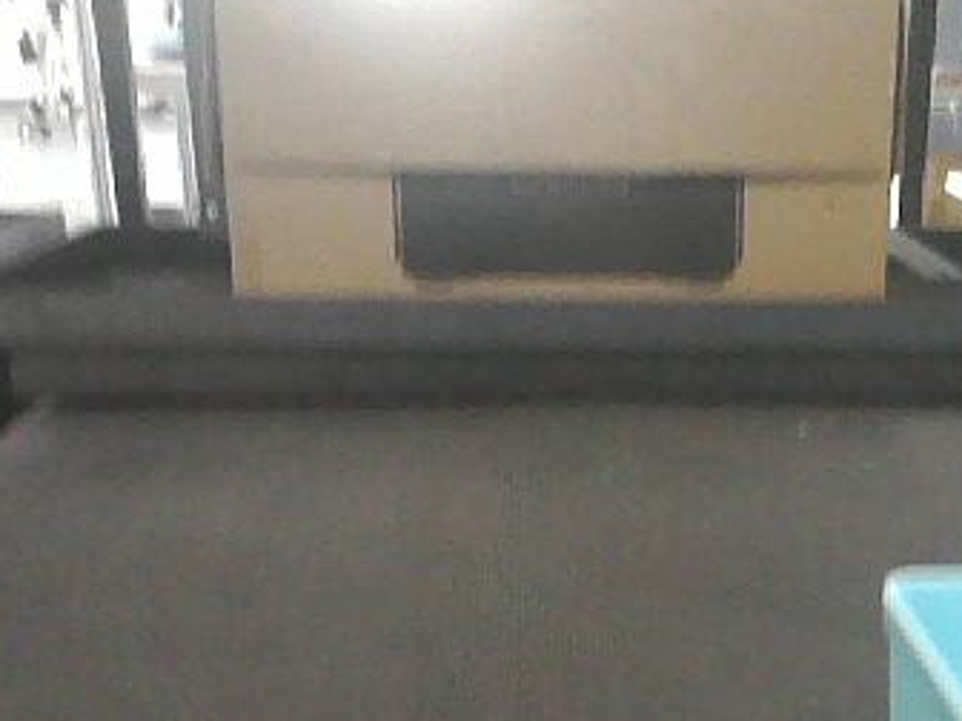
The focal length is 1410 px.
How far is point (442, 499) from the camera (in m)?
0.81
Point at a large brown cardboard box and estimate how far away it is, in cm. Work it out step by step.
Pixel: (531, 135)
Opposite edges: (225, 131), (892, 141)
Apparent span = sqrt((892 - 225)**2 + (141 - 131)**2) = 667 px
Physical span ~ 45.8 cm
Distance = focal length * physical span / apparent span = 1410 * 45.8 / 667 = 96.8 cm
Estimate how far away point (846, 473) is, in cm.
87.2
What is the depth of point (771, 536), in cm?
76.8
